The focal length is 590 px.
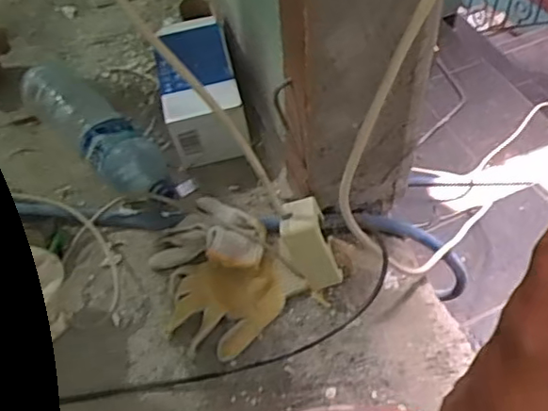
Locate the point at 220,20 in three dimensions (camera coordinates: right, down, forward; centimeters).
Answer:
(-8.2, -28.4, 89.9)

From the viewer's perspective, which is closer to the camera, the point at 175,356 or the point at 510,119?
the point at 175,356

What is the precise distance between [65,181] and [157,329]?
28.7 centimetres

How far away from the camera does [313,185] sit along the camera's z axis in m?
0.71

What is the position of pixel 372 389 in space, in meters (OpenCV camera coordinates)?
(0.111, 0.208, 0.663)

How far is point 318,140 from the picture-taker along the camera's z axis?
66.0 cm

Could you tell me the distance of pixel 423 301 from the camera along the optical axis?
0.72 meters

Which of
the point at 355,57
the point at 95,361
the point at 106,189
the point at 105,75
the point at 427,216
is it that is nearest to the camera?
the point at 355,57

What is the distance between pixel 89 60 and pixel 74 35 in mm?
78

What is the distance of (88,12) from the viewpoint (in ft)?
3.58

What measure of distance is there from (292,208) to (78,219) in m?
0.31

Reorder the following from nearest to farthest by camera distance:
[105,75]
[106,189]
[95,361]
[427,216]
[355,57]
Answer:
[355,57] → [95,361] → [106,189] → [105,75] → [427,216]

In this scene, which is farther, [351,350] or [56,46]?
[56,46]

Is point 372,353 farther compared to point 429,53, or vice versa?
point 372,353

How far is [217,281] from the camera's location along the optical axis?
2.359ft

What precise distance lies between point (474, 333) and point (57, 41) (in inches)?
33.43

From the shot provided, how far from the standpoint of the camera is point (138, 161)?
818 mm

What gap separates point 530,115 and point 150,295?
131.5 cm

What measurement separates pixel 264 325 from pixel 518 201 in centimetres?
76.7

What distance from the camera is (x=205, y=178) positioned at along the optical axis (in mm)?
861

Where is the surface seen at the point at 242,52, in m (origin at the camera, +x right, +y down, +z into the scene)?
(-0.046, -0.224, 0.859)

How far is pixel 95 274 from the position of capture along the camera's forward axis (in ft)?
2.49

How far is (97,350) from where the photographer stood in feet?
2.25
